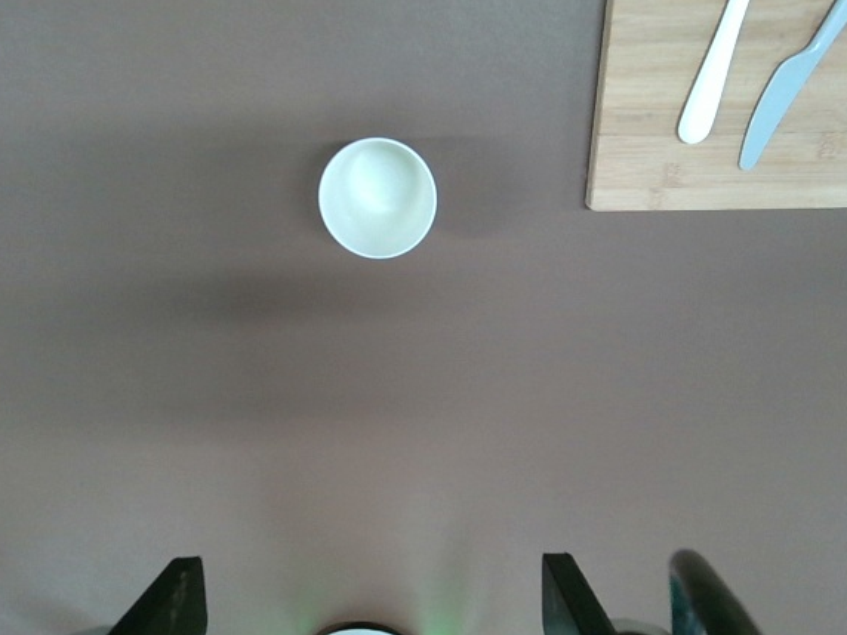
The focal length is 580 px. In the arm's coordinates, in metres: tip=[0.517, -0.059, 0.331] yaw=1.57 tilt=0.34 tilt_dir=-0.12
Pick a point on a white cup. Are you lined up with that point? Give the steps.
White cup: at (375, 190)
Spot straight below the gripper: (409, 247)
Gap right in the image: about -0.021 m
Gap up in the image: about 0.054 m
Image right, in the arm's axes = (cos(yaw), sin(yaw)) = (cos(1.57), sin(1.57)) = (0.001, 1.000)
Image up, in the arm's axes = (-sin(yaw), cos(yaw)) = (-1.000, 0.001)
Move = gap right * image right + gap up * image up = -0.021 * (0.001, 1.000) + 0.054 * (-1.000, 0.001) = (-0.054, -0.021) m
Target = tip + move = (0.517, -0.059) + (-0.054, -0.021) = (0.463, -0.080) m
Distance to move = sqrt((-0.054)^2 + (-0.021)^2) = 0.058 m
Lined up (within 0.02 m)? 0.058 >= 0.02, so no
